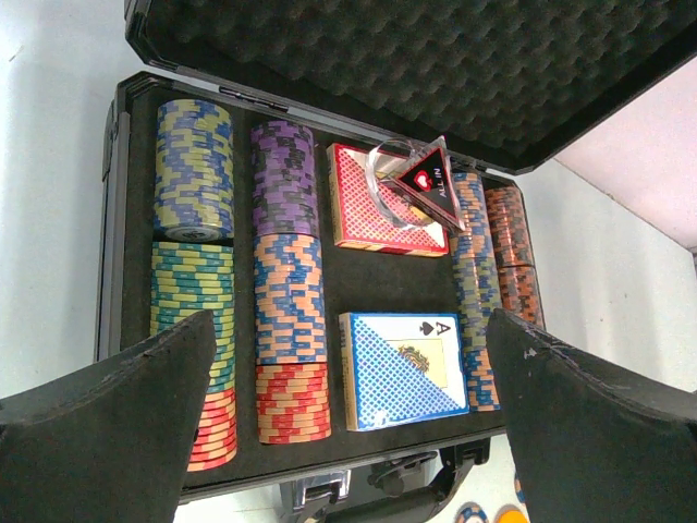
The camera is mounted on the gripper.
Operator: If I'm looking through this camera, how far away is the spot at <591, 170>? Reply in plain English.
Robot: 60 cm, roughly.
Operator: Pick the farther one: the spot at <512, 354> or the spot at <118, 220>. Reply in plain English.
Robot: The farther one is the spot at <118, 220>.
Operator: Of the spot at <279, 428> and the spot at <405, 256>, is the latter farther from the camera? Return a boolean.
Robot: True
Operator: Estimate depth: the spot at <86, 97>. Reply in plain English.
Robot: The camera is 27 cm from the spot at <86, 97>.
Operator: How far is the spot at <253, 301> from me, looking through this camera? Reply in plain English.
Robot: It's roughly 24 cm from the lens.
